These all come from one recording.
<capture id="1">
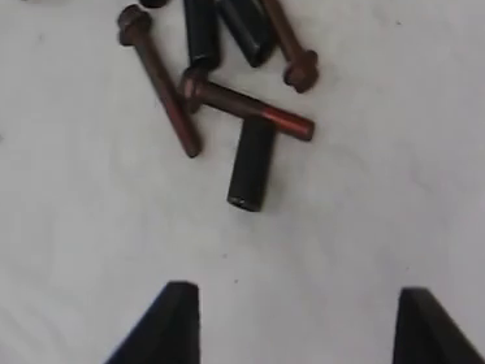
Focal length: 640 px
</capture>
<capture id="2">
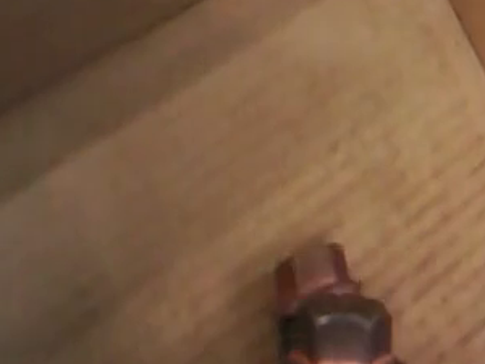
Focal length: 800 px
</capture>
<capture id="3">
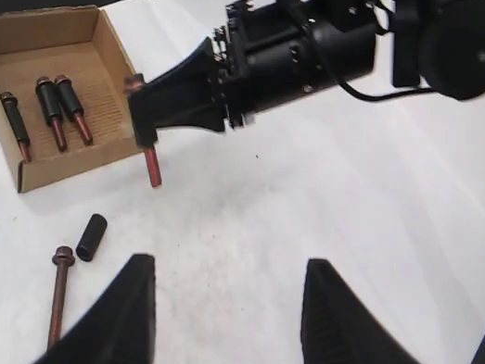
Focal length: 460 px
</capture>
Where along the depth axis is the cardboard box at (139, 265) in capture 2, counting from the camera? 15.2 centimetres.
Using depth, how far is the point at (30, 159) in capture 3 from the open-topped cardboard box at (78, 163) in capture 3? Best guess: 4.0 centimetres.
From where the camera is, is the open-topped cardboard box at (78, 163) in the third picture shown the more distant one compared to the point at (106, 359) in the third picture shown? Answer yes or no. Yes
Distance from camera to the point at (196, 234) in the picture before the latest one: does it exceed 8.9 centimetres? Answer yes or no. Yes
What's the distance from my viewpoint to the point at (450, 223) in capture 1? It's roughly 26.5 centimetres from the lens.
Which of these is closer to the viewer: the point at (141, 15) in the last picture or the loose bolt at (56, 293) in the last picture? The closer one is the loose bolt at (56, 293) in the last picture.
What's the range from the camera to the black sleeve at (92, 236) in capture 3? It's about 37.5 centimetres away.
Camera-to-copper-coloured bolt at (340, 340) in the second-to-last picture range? The depth is 10.3 centimetres.
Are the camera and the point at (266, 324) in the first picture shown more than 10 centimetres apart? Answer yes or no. Yes
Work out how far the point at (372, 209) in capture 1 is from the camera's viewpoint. Close to 27.3 centimetres.
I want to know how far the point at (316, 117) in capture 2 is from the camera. Estimated at 16.3 centimetres.
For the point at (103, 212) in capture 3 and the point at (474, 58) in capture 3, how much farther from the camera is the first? The gap is 14.2 centimetres.
